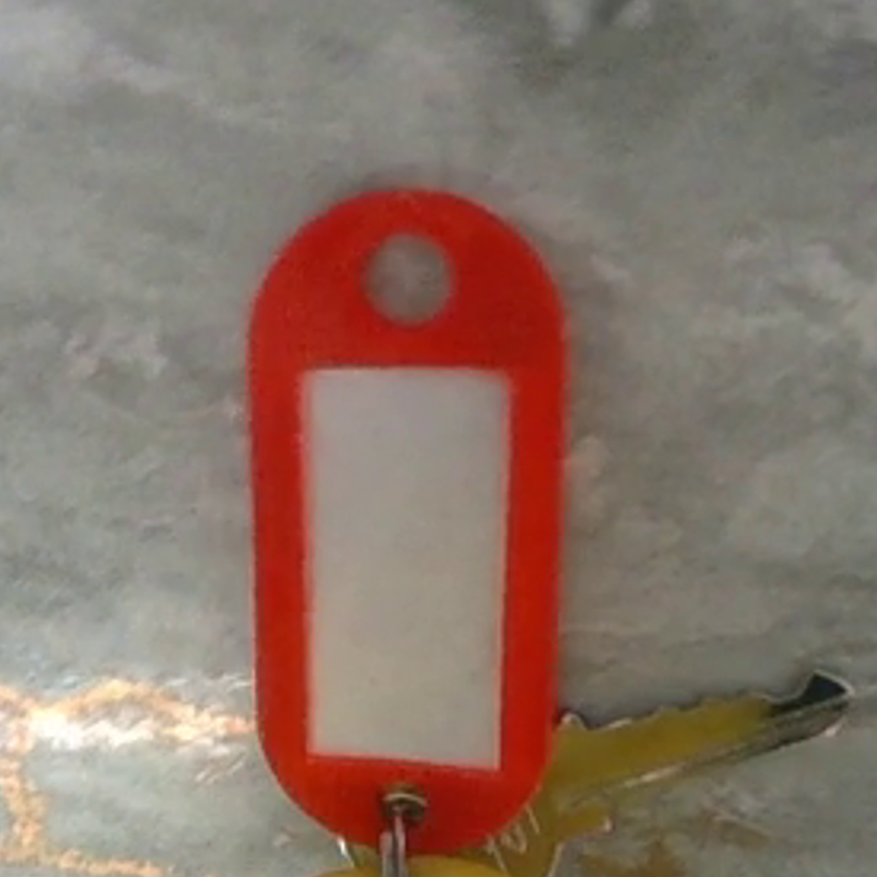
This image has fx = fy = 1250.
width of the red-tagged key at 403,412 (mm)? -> About 21 mm.
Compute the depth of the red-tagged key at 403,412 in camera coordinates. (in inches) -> About 3 in.
